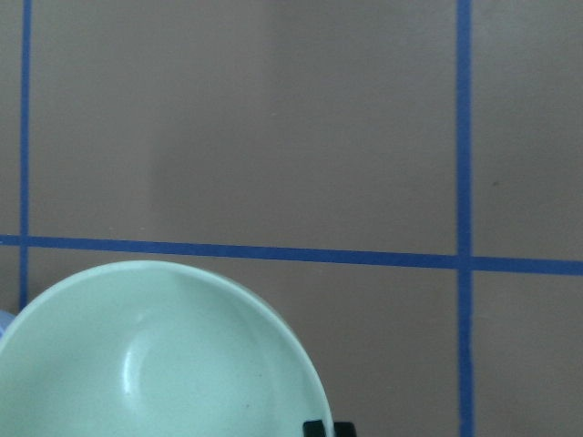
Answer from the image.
Of point <51, 198> and point <143, 401>, the camera is closer to point <143, 401>.
The range from the camera to point <526, 248> is 28.4 cm.
Between point <191, 259> and point <221, 374>, the one closer to the camera is point <221, 374>.
